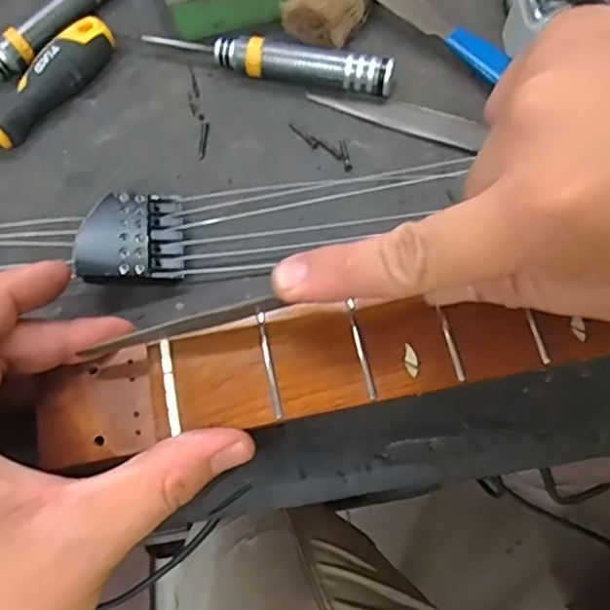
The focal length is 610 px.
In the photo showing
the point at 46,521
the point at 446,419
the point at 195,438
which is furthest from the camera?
the point at 446,419

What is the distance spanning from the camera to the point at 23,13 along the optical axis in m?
0.330

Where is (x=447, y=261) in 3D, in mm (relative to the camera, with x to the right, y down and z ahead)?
(42, -13, 181)

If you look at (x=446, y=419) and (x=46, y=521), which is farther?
(x=446, y=419)

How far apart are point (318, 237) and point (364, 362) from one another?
0.256ft

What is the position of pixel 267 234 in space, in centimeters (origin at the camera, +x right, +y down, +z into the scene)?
(-1.7, -3.2, 27.8)

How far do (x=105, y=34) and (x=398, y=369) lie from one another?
0.224 metres

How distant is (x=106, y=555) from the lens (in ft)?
0.637

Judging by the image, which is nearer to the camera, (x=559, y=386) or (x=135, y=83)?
(x=559, y=386)

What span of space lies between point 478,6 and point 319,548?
14.68 inches

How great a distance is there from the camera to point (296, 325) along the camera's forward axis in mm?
228

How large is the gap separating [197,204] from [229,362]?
0.288 feet

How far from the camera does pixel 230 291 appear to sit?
27.1 centimetres

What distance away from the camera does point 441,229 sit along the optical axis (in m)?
0.181

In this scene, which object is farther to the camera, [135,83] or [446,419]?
[135,83]

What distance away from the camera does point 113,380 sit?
0.236 meters

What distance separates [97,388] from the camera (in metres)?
0.235

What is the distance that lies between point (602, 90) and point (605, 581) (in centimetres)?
91.6

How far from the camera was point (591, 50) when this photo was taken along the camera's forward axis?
6.80 inches

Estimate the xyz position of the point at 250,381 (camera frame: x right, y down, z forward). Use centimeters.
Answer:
(-2.0, 2.8, 22.5)

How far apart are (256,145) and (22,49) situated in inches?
5.19

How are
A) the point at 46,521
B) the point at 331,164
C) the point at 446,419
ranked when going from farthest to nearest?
the point at 331,164 > the point at 446,419 > the point at 46,521

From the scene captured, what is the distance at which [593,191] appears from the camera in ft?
0.504
